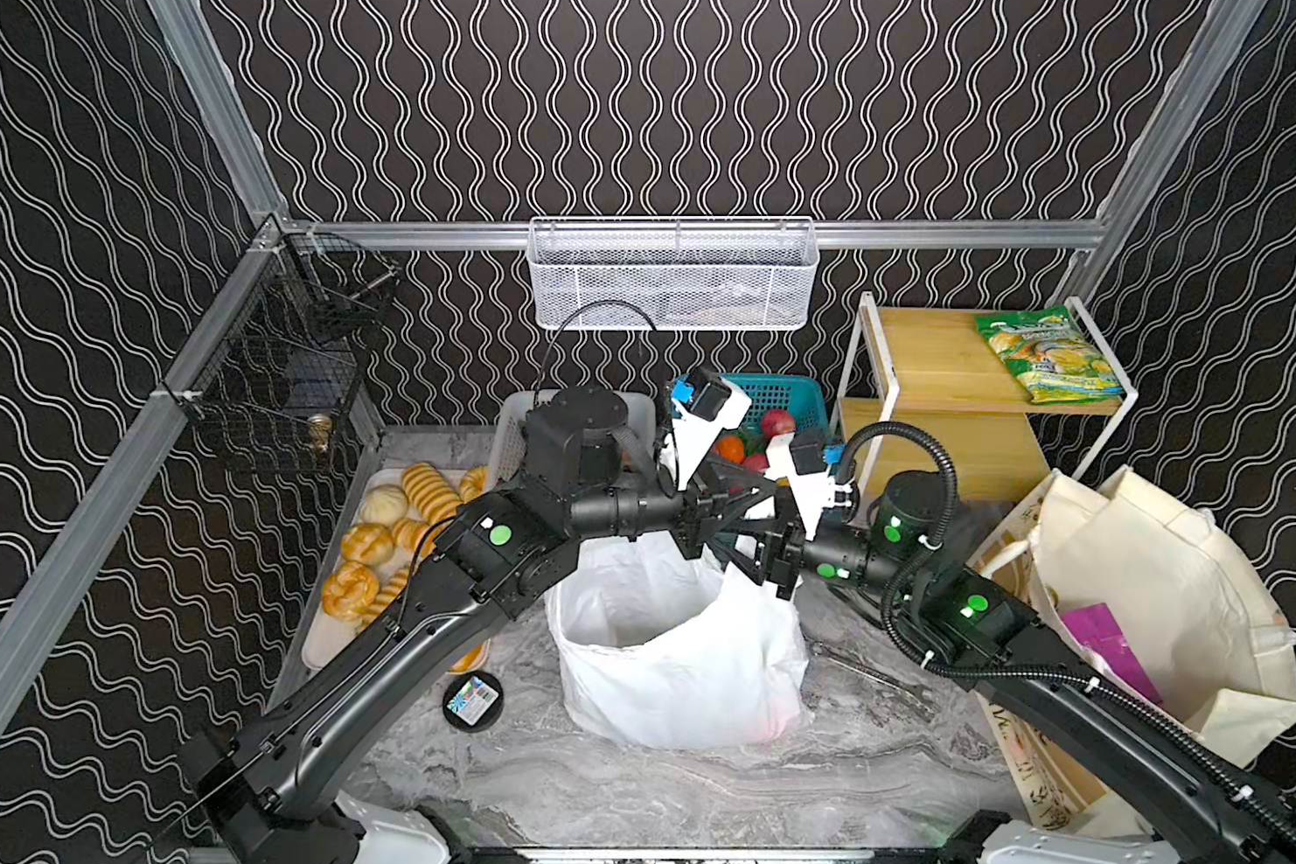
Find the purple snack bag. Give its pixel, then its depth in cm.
(1097, 625), 80.5 cm
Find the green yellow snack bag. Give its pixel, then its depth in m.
(1055, 362), 0.800 m
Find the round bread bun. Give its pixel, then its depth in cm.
(354, 588), 96.4 cm
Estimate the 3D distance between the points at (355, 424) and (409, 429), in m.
0.096
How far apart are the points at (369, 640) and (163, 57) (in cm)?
76.9
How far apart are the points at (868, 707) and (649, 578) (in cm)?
36.1
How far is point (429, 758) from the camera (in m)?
0.858
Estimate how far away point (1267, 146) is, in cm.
70.8
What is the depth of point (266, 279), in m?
0.868
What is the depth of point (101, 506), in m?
0.618
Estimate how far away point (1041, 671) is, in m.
0.487
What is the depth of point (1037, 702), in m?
0.484
